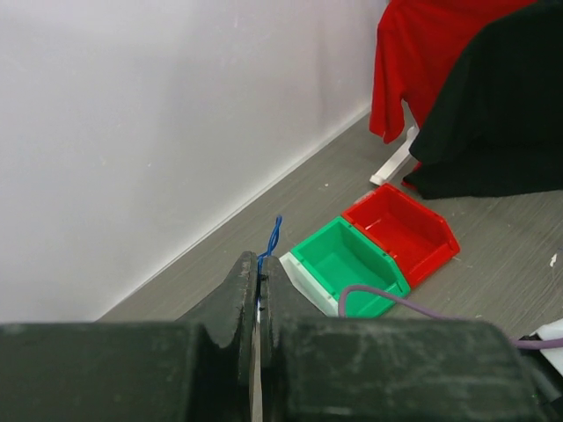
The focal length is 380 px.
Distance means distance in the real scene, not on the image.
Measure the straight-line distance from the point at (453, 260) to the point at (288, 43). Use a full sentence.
Taking depth into account, the point at (453, 260) and the point at (288, 43) are 21.7 inches apart.
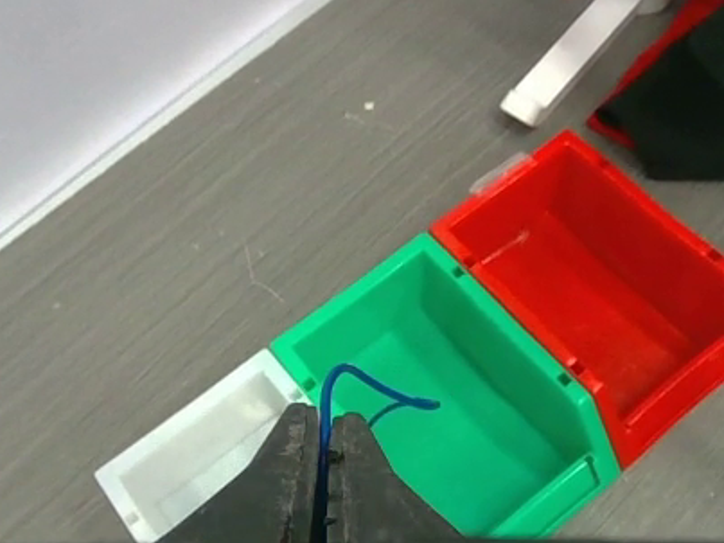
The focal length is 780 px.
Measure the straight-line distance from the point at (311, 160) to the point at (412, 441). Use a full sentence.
Taking depth into account, the point at (311, 160) and the point at (412, 441) are 9.3 inches apart.
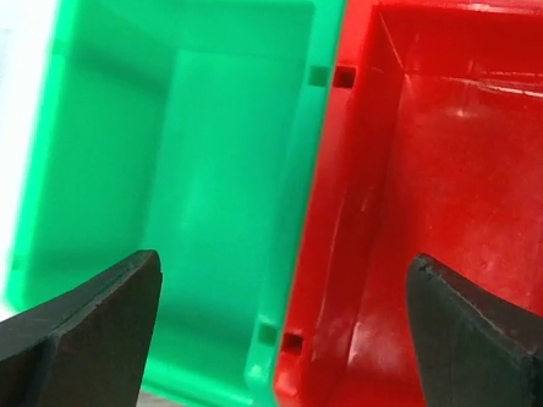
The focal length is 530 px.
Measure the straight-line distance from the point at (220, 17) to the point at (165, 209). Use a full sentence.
Taking depth into account, the point at (220, 17) and the point at (165, 209) are 4.3 inches apart.
